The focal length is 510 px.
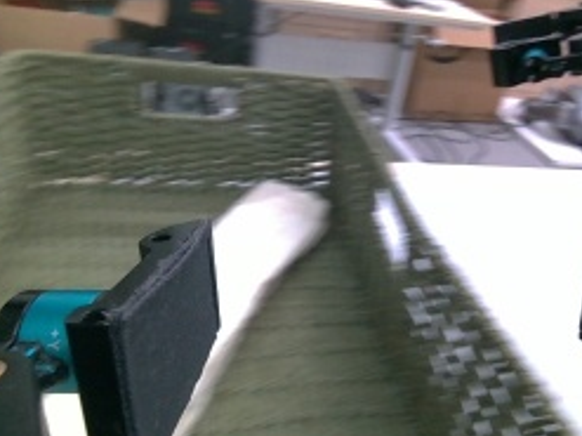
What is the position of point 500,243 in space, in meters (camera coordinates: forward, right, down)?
(0.483, 0.207, 0.025)

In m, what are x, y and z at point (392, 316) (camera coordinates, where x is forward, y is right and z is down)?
(0.326, 0.066, 0.064)

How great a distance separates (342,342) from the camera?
1.136ft

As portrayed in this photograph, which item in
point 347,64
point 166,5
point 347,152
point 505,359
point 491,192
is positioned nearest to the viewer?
point 505,359

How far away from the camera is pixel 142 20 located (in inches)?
95.18

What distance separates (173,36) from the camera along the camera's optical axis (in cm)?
266.9

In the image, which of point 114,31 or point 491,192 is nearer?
point 491,192

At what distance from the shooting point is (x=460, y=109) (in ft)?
8.465

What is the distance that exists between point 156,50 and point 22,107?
1.578m

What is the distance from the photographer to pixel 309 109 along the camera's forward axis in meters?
0.466

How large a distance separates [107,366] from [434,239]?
0.716 feet

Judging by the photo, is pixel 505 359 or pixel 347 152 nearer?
pixel 505 359

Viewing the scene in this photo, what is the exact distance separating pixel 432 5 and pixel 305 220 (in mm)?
1532

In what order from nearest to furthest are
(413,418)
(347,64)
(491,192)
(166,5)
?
(413,418)
(491,192)
(347,64)
(166,5)

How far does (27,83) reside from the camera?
42.5cm

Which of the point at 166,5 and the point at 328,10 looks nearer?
the point at 328,10

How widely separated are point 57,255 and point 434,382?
0.284 m

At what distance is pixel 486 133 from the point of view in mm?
2557

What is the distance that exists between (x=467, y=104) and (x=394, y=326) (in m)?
2.500

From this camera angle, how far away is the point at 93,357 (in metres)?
0.068

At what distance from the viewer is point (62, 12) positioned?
91.78 inches

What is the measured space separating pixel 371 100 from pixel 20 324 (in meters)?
2.541

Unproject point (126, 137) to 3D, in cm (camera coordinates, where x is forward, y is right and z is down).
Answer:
(46.3, -14.1, -6.9)
